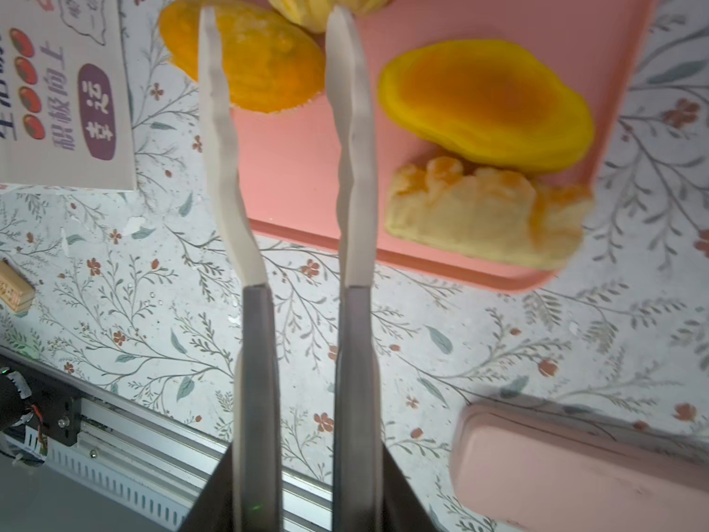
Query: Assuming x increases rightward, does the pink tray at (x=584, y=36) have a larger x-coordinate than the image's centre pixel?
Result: yes
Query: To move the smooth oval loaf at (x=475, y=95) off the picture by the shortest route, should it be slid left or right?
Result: right
